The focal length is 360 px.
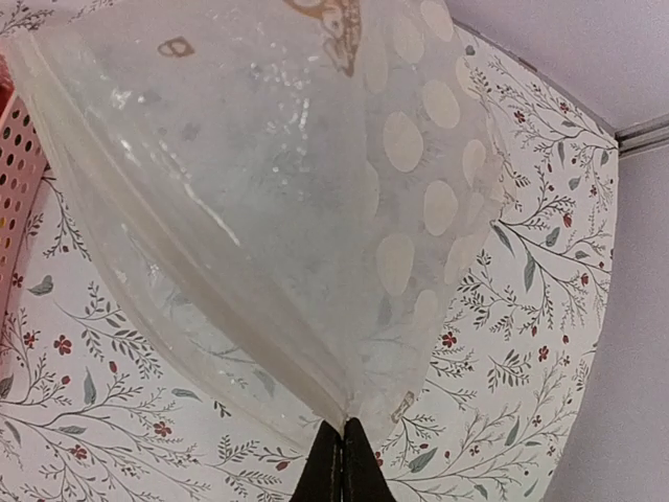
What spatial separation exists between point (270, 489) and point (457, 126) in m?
0.367

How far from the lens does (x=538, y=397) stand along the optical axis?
1.053 feet

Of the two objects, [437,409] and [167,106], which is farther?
[437,409]

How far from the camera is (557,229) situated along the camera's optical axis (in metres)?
0.338

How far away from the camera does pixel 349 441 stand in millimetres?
78

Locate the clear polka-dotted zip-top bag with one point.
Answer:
[303, 188]

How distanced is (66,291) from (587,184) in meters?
0.549

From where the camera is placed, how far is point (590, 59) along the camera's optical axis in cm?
31.4

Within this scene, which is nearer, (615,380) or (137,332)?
(137,332)

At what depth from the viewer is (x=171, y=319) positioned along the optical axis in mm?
241

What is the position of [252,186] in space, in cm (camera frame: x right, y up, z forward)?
(-6.3, 4.7, 26.0)

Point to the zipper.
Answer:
(199,274)

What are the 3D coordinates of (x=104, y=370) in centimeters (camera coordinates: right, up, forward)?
(-18.1, -9.5, 22.7)

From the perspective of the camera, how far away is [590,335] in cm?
34.6

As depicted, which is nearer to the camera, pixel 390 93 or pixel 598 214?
pixel 390 93

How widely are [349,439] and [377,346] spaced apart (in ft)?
0.680

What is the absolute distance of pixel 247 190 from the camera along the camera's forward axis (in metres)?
0.259

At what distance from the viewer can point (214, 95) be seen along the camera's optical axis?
256 mm

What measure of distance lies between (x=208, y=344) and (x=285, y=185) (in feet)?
0.438
